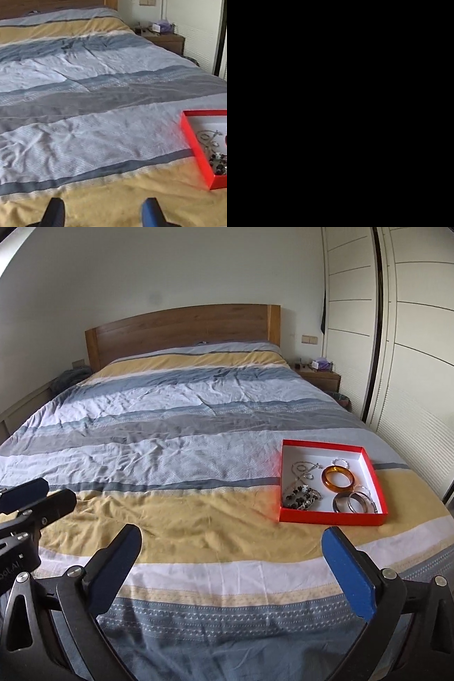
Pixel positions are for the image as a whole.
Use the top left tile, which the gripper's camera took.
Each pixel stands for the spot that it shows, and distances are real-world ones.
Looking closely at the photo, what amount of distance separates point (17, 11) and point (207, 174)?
1.80 metres

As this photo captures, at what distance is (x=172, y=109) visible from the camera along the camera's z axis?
1.965 ft

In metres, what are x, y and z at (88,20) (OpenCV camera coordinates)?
(-0.166, -0.640, 1.546)

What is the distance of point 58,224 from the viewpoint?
100 mm

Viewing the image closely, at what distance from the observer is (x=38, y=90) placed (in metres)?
0.72

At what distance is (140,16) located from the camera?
2110 millimetres

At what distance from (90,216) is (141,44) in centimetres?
104.6

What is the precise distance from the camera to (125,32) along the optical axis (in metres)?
1.47

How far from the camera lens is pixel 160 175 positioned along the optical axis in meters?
0.41

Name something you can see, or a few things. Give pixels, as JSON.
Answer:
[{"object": "thin silver chain", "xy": [209, 137]}]

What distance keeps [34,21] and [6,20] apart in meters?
0.20

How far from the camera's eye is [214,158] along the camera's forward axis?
0.45 m

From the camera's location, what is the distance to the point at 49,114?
0.58 m

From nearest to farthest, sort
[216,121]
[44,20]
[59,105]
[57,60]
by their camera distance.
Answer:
[216,121], [59,105], [57,60], [44,20]

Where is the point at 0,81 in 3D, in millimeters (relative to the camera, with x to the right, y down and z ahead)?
(-409, -126, 799)

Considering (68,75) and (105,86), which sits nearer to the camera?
(105,86)

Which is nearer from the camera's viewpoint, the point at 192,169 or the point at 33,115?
the point at 192,169

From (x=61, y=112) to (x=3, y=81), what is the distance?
1.166 feet
